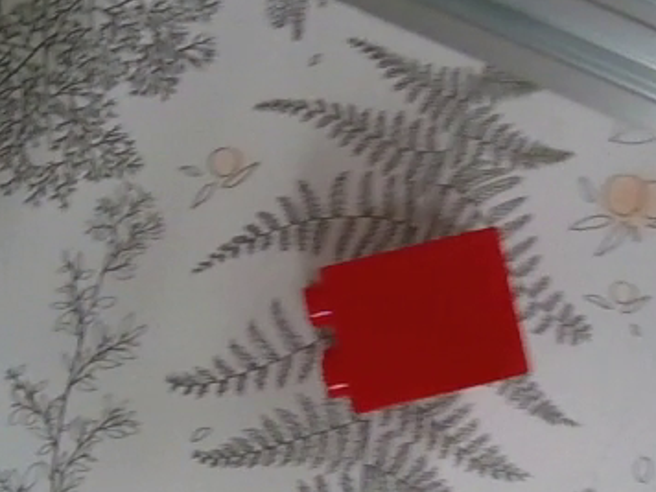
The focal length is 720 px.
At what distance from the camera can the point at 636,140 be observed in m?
0.179

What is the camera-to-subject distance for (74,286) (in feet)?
0.593

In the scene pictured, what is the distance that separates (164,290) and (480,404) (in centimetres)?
8.4

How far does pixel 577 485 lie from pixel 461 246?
0.246ft

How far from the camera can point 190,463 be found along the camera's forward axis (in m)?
0.179

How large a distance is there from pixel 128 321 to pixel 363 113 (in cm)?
7.8

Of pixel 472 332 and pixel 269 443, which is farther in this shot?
pixel 269 443

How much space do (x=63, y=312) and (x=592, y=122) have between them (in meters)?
0.140

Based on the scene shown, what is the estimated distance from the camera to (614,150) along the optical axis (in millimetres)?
179

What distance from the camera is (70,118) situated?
18.2 centimetres

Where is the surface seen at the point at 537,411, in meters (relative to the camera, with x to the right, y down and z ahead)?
(0.053, 0.042, 0.177)

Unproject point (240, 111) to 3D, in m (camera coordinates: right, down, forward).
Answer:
(-0.021, -0.033, 0.181)

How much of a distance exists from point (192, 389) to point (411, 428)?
5.6 cm

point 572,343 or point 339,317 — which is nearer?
point 339,317

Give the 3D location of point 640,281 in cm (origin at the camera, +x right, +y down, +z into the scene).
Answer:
(7.8, 0.9, 17.8)

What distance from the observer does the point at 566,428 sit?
0.177 m

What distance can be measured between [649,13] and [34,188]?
163 millimetres

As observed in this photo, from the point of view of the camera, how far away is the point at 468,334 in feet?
0.491

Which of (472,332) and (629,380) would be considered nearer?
(472,332)

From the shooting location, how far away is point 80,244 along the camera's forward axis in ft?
0.594

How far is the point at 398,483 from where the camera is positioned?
6.98 inches
